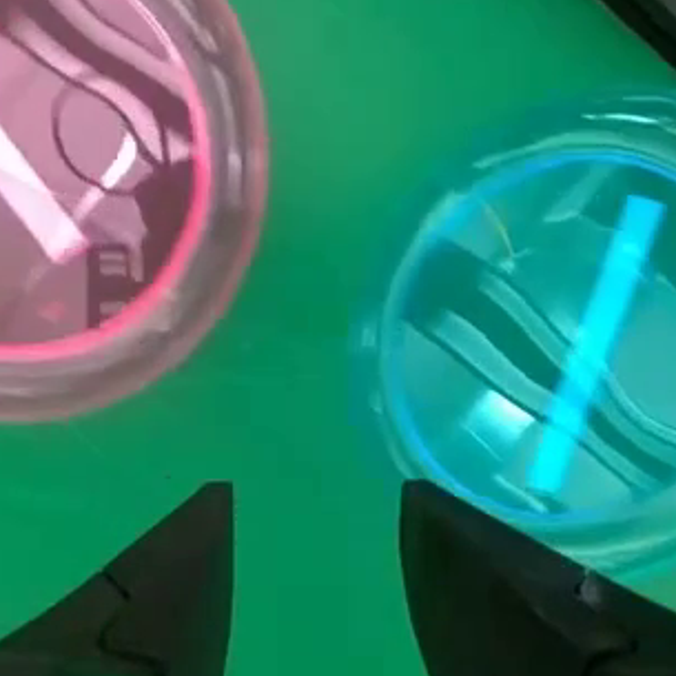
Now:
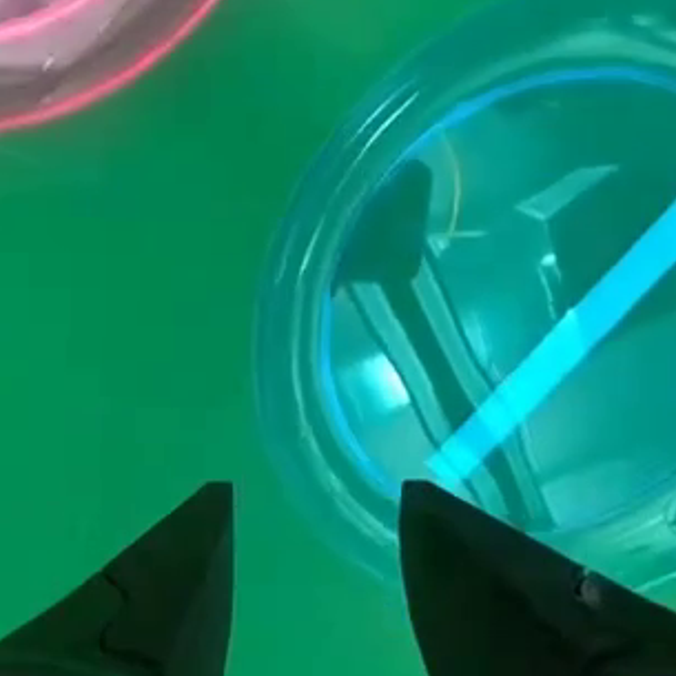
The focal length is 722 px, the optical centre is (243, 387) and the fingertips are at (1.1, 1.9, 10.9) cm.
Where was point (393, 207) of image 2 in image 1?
[440, 262]
